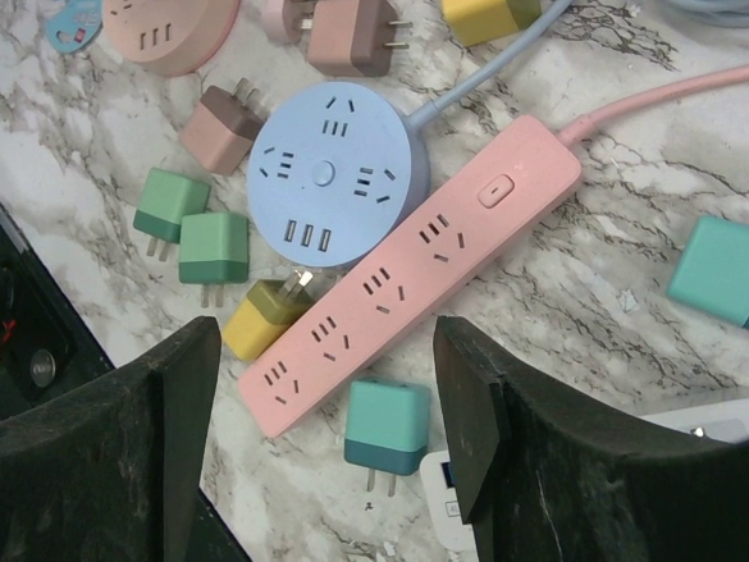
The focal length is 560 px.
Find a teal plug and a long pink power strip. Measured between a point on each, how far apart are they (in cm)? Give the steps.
Teal plug: pixel (386, 425), depth ≈ 29.6 cm
Long pink power strip: pixel (409, 274), depth ≈ 29.4 cm
Difference across the image ≈ 8.1 cm
Depth difference = 29.6 - 29.4 = 0.2 cm
Straight-line distance = √(difference across the image² + depth difference²) = √(8.1² + 0.2²) = 8.1 cm
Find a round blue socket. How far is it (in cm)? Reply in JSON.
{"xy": [338, 172], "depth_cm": 31.6}
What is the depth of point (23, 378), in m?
0.460
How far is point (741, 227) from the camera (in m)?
0.234
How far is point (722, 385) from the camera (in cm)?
25.3
